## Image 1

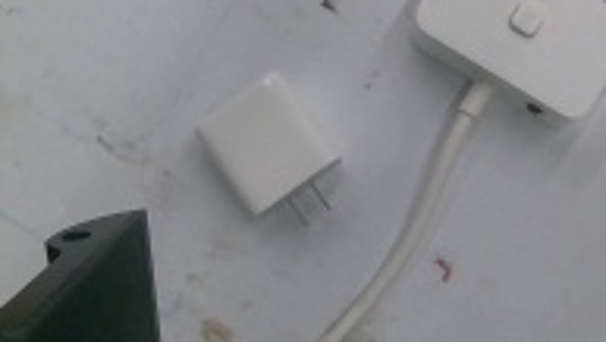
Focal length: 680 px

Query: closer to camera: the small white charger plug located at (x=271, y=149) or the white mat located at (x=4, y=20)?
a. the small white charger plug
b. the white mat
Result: a.
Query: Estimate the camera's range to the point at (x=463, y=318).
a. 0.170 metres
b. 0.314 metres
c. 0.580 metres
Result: b.
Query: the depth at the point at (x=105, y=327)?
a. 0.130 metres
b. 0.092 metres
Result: b.
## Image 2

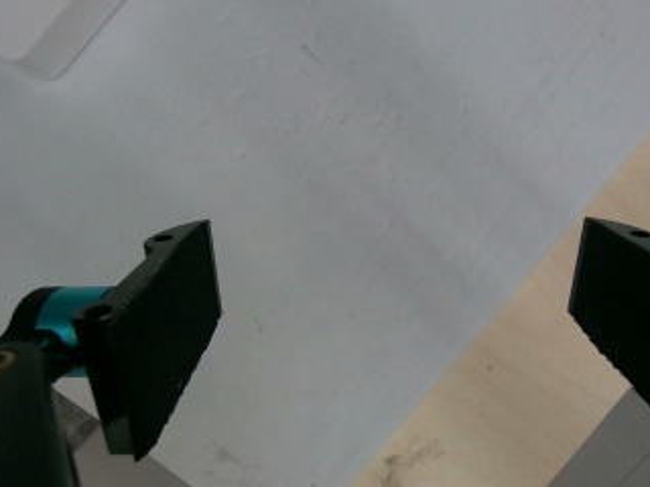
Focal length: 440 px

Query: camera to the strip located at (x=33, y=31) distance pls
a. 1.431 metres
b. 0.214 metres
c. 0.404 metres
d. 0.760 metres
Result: b.
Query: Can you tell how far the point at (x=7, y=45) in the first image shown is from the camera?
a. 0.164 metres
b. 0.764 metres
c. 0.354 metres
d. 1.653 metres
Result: c.
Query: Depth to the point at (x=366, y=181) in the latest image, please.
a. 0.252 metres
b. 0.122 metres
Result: a.
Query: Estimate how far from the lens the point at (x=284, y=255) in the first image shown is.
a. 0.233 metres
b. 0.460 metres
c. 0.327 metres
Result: c.
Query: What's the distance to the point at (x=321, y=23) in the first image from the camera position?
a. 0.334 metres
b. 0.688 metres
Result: a.
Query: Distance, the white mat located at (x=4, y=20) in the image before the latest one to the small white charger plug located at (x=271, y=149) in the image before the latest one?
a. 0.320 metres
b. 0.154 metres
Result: b.
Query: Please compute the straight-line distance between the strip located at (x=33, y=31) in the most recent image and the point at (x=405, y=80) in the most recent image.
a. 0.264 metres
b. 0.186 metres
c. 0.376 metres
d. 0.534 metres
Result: b.
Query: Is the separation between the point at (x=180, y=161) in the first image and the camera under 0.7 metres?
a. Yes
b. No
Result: a.
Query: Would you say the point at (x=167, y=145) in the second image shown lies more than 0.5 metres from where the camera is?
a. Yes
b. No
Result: b.
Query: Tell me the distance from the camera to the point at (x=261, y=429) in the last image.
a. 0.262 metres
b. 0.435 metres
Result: a.
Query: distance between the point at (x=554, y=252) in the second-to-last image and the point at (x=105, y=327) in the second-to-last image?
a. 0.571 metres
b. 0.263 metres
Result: b.
